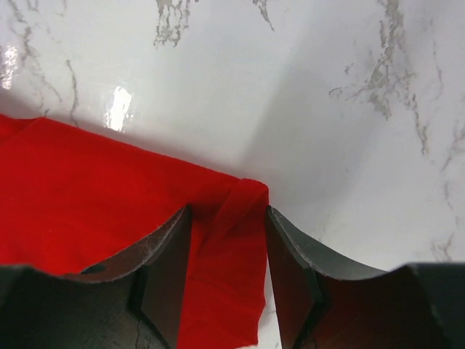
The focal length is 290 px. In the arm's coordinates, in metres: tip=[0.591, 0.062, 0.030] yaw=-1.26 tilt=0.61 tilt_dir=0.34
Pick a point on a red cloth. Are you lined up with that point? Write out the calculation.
Red cloth: at (83, 193)
Going straight down, the gripper lands at: (227, 212)
Gap right in the picture ≈ -0.077 m
Gap up in the picture ≈ 0.011 m
Picture right, in the arm's axes = (cos(yaw), sin(yaw)) = (cos(-1.26), sin(-1.26)) = (0.306, -0.952)
Picture up, in the arm's axes = (-sin(yaw), cos(yaw)) = (0.952, 0.306)
Move = gap right * picture right + gap up * picture up = -0.077 * (0.306, -0.952) + 0.011 * (0.952, 0.306) = (-0.013, 0.077) m
New position = tip + move = (0.591, 0.062) + (-0.013, 0.077) = (0.578, 0.139) m
Distance to move = sqrt((-0.013)^2 + 0.077^2) = 0.078 m
Lined up (within 0.02 m)? 0.078 >= 0.02, so no
